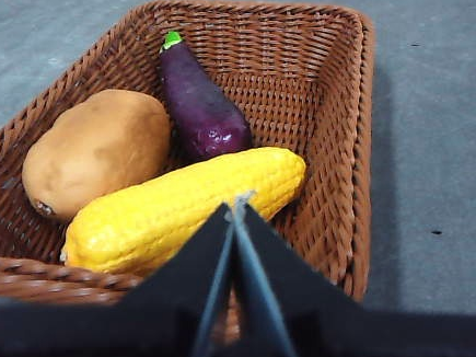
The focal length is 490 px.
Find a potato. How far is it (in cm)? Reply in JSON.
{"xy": [97, 150], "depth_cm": 24.4}
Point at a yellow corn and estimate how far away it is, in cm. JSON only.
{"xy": [178, 207], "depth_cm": 22.9}
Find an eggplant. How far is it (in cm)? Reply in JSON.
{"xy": [200, 108], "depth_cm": 29.3}
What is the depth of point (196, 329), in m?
0.07
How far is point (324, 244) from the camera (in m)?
0.21
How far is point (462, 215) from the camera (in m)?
0.29
